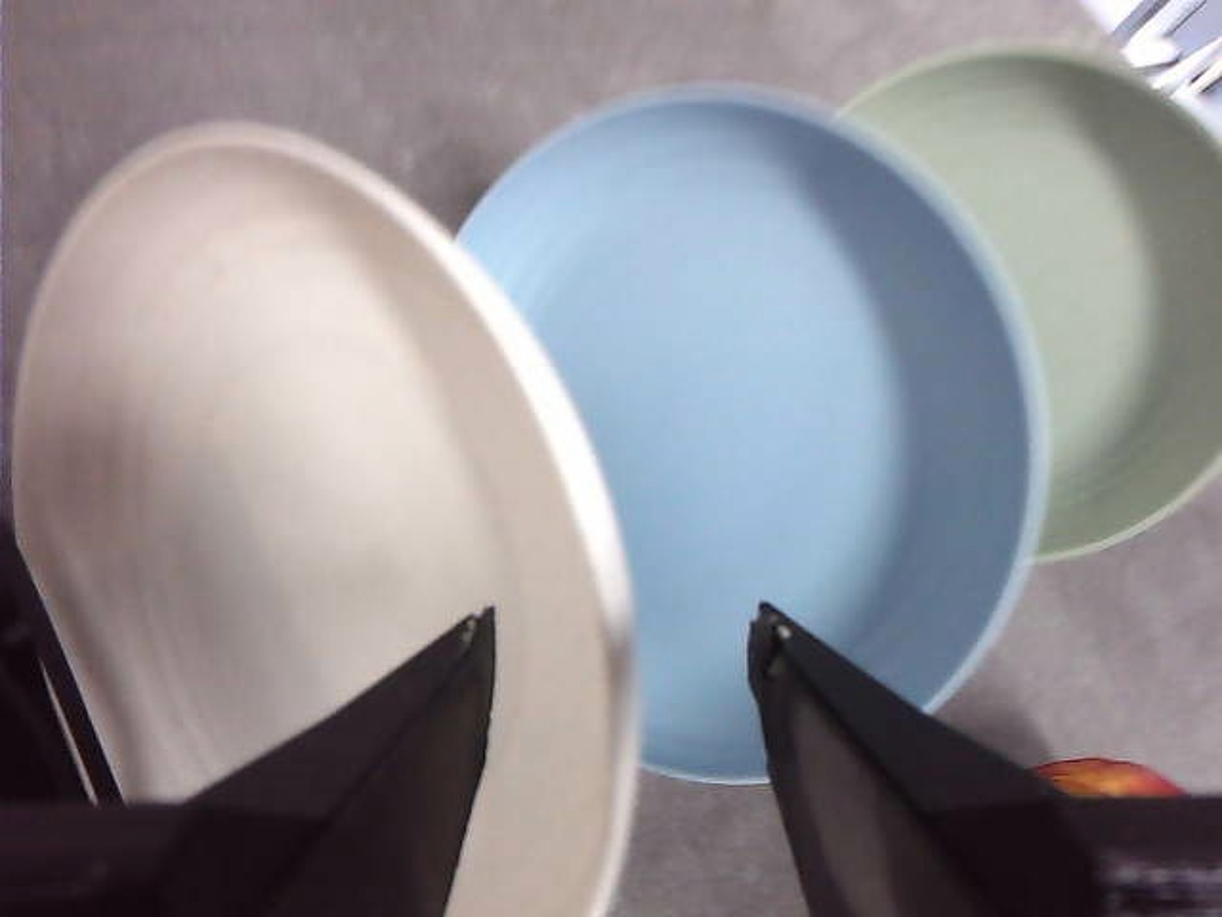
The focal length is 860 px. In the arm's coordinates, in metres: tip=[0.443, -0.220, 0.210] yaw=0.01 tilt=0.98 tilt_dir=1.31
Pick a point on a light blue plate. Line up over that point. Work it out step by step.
Light blue plate: at (787, 342)
Where the gripper would land: (598, 661)
Offset right in the picture ≈ 0.069 m
Offset up in the picture ≈ 0.114 m
Picture right, in the arm's axes = (cos(yaw), sin(yaw)) = (cos(0.01), sin(0.01)) = (1.000, 0.010)
Picture up, in the arm's axes = (-sin(yaw), cos(yaw)) = (-0.010, 1.000)
Move = offset right · picture right + offset up · picture up = 0.069 · (1.000, 0.010) + 0.114 · (-0.010, 1.000) = (0.068, 0.115) m
Target = tip + move = (0.443, -0.220) + (0.068, 0.115) = (0.511, -0.105) m
Distance to move = √(0.068² + 0.115²) = 0.134 m
Already lined up (within 0.02 m)? 0.134 ≥ 0.02, so no
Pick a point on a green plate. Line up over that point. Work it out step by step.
Green plate: at (1089, 180)
Where the gripper would land: (598, 661)
Offset right in the picture ≈ 0.191 m
Offset up in the picture ≈ 0.207 m
Picture right, in the arm's axes = (cos(yaw), sin(yaw)) = (cos(0.01), sin(0.01)) = (1.000, 0.010)
Picture up, in the arm's axes = (-sin(yaw), cos(yaw)) = (-0.010, 1.000)
Move = offset right · picture right + offset up · picture up = 0.191 · (1.000, 0.010) + 0.207 · (-0.010, 1.000) = (0.189, 0.209) m
Target = tip + move = (0.443, -0.220) + (0.189, 0.209) = (0.632, -0.011) m
Distance to move = √(0.189² + 0.209²) = 0.282 m
Already lined up (within 0.02 m)? 0.282 ≥ 0.02, so no
